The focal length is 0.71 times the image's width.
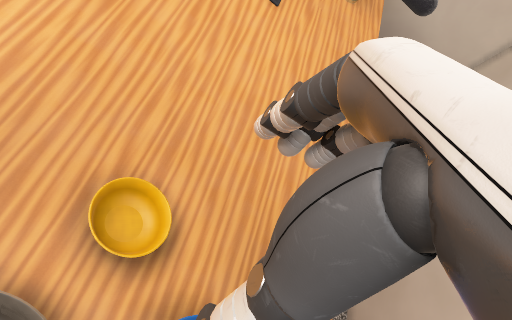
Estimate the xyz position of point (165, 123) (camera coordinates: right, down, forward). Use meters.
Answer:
(-0.128, -0.052, 0.519)

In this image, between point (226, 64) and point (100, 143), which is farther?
point (226, 64)

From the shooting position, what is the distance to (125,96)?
50.1 centimetres

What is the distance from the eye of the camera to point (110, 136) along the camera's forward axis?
467mm

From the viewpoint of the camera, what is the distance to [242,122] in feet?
1.974

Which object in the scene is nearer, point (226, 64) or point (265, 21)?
point (226, 64)

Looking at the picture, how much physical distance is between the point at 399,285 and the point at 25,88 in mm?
1352

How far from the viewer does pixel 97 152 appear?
0.450 m

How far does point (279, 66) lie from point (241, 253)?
14.85 inches

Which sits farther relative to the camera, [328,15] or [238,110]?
[328,15]

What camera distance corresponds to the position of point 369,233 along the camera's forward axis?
10.0 cm

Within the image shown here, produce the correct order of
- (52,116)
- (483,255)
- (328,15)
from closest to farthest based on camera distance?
(483,255) → (52,116) → (328,15)

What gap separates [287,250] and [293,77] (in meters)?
0.637

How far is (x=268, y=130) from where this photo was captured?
10.45 inches

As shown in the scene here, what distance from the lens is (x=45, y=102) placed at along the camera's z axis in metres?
0.438

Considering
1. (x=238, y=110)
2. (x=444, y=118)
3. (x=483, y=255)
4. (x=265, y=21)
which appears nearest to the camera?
(x=483, y=255)

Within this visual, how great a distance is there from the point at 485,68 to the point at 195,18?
1526 mm

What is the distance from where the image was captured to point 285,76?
71.0 cm

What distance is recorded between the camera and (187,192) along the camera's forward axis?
0.497 metres

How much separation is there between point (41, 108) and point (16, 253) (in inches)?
6.63

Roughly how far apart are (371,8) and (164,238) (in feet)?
3.030

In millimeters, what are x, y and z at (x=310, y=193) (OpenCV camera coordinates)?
(17, 10, 114)

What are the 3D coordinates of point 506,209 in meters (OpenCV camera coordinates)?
(0.050, 0.010, 0.074)
